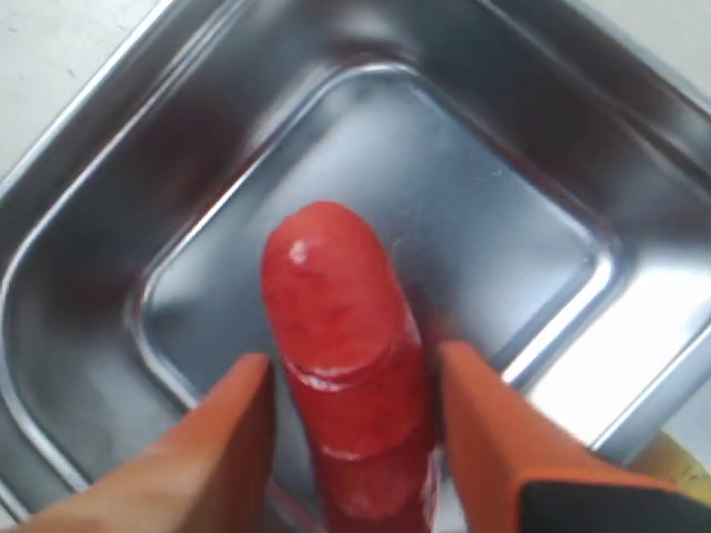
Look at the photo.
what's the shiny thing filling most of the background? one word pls Tray
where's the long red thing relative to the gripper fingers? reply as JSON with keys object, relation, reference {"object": "long red thing", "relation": "between", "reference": "gripper fingers"}
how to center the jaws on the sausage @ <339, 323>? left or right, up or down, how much 4 mm to the left and 25 mm up to line up with the sausage @ <339, 323>.
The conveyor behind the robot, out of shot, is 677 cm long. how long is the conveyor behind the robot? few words 677 cm long
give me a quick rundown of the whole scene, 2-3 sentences A glossy red, rounded, sausage-like item sits between two blurry orange gripper fingers. Behind it is a shiny metal tray with raised sides, resting on a pale surface. Something yellow is partly visible at the lower right.
